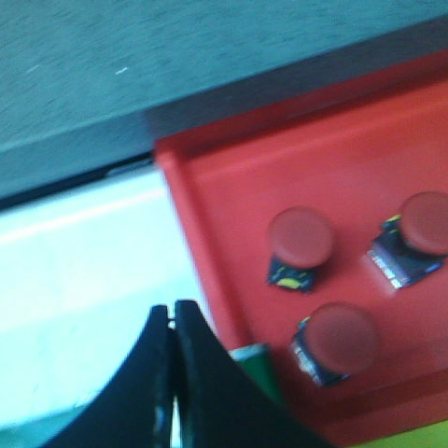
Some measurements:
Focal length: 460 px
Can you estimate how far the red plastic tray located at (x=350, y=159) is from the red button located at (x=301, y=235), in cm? Roughly 12.8 cm
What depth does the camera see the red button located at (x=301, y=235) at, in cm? Roughly 26.8 cm
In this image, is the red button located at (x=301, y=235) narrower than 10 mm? No
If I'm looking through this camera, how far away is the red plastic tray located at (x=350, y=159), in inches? Roughly 14.3 in
